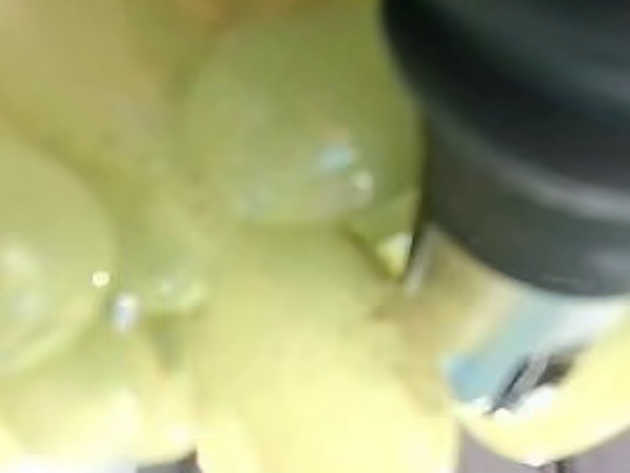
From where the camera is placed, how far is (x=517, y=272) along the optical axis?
0.217ft

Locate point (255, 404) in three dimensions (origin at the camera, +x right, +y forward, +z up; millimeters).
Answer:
(-7, 80, -19)

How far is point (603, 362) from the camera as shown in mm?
96

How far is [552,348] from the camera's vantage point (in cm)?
7.5

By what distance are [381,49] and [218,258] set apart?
0.092ft

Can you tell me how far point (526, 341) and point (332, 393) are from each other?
0.066 ft

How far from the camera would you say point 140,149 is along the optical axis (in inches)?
2.98

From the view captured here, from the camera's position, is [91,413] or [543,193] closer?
[543,193]

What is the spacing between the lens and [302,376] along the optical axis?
3.08 inches

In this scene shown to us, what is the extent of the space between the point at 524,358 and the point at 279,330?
0.082 feet

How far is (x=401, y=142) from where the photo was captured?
73 millimetres

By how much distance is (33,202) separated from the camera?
0.069 metres

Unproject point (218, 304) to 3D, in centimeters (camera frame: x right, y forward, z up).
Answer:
(-1.1, 8.1, -0.8)

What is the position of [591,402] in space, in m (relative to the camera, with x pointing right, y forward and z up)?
(0.035, 0.100, -0.022)

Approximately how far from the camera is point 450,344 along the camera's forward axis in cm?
7.6

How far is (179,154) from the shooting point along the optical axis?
0.076 meters

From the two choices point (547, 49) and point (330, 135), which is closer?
point (547, 49)

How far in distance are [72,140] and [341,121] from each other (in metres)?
0.029

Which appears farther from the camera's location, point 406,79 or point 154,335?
point 154,335

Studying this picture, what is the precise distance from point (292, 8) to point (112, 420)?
0.053 metres

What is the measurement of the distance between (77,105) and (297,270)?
0.097ft
